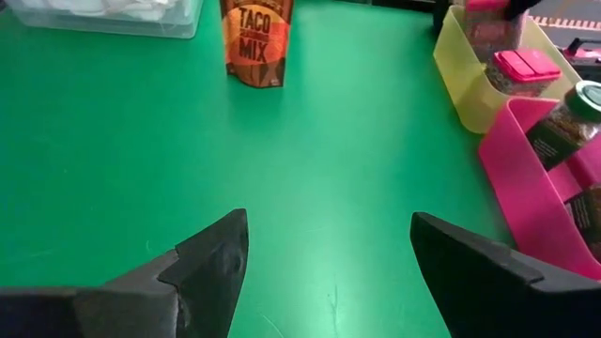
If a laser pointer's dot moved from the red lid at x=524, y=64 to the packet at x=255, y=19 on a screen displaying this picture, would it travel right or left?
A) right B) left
B
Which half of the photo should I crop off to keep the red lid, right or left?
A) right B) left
B
